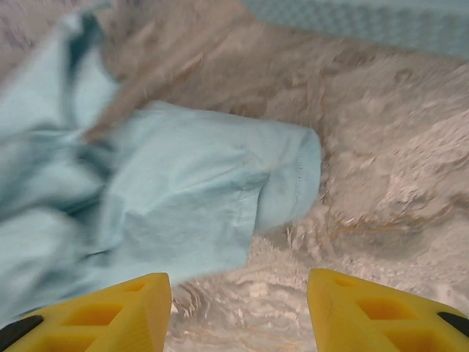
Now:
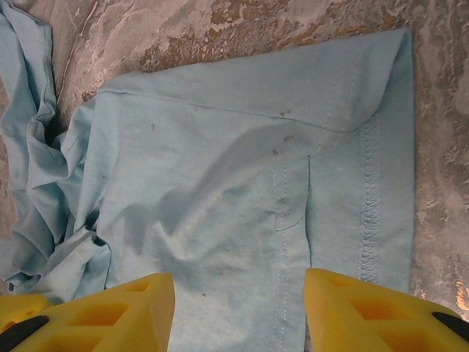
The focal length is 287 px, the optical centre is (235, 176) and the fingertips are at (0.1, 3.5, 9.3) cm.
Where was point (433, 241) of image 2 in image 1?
[328, 210]
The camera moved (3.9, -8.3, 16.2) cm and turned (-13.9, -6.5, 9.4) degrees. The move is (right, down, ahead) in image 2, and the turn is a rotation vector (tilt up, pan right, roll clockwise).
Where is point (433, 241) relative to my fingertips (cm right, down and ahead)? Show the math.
Same point in image 1: (328, 210)
Lens distortion: small
Without the rotation = (328, 210) rotated by (13.9, 6.5, -9.4) degrees = (365, 121)
Shift in y = 121 - 241 = -120 px
Pixels from centre = 121 - 176 = -55 px
Depth = (focal length · move down - pixels from centre · move ahead) / shift = (287 · (-8.3) - (-55) · 16.2) / (-120) = (-2382.1 - (-891)) / (-120) = -1491.1 / (-120) = 12.4 cm
Right of the camera ≈ 8.7 cm
Down from the camera ≈ 2.9 cm
From the fingertips = (right, down, depth) - fingertips = (8.7, 2.9, 12.4) - (0.1, 3.5, 9.3) = (8.6, -0.6, 3.1) cm
If I closed now, would that point be between the fingertips? no
